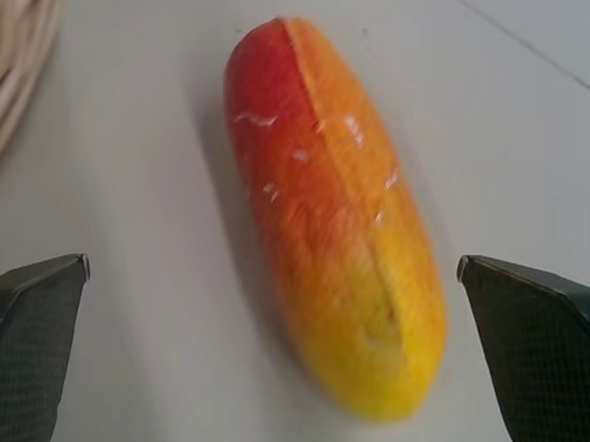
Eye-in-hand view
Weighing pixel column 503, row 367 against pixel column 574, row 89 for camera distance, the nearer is pixel column 503, row 367.
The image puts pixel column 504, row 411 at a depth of 3.5 inches.
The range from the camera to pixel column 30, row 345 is 2.8 inches.
